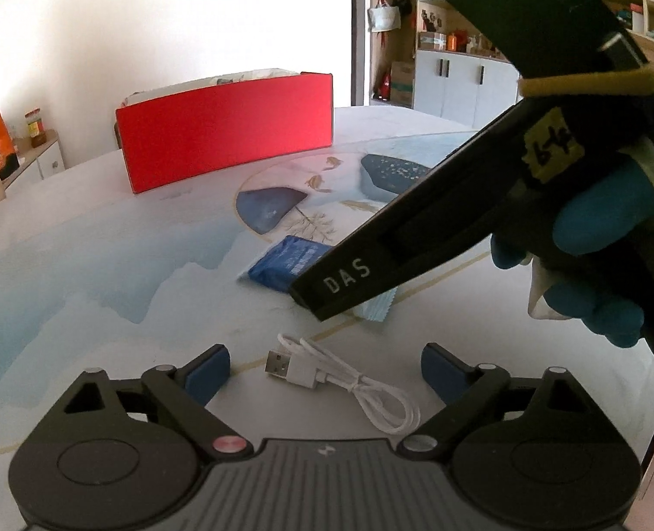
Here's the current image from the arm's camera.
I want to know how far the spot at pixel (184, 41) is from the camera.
0.898 m

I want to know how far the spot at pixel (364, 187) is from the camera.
0.323 m

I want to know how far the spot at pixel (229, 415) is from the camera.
0.131 m

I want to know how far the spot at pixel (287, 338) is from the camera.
0.166 m

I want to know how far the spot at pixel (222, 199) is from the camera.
0.306 m

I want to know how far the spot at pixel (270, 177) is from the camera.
0.345 m

